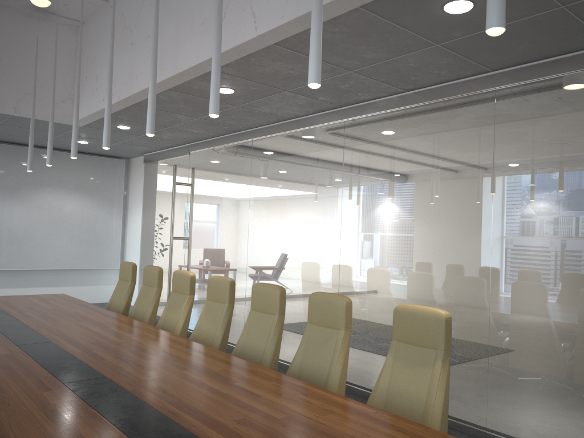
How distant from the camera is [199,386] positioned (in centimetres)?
310

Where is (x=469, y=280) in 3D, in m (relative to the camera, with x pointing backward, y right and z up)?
(-4.98, 1.74, -0.61)

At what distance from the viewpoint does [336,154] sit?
6.48 m

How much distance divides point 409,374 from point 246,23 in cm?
311

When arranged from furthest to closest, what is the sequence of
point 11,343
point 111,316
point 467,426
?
point 111,316, point 467,426, point 11,343

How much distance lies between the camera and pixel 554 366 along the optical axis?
4327mm

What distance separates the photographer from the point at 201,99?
20.6 ft

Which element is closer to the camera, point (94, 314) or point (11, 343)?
point (11, 343)

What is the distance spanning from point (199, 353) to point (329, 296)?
43.6 inches

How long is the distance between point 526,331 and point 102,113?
6049mm

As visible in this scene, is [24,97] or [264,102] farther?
[24,97]

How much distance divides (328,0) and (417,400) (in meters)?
2.76

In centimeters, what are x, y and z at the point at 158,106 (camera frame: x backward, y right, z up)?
(-672, -178, 150)

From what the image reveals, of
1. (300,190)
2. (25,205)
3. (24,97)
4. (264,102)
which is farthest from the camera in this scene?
(25,205)

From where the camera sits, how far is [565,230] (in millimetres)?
4318

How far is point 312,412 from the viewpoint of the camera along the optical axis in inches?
107

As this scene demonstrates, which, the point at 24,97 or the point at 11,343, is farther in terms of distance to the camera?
the point at 24,97

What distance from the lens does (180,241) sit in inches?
376

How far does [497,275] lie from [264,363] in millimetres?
2316

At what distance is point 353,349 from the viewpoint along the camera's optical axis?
240 inches

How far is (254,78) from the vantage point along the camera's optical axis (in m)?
5.36

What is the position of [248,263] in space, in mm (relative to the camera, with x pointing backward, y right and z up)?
(-7827, -675, -693)

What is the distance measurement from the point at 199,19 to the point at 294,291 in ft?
12.1
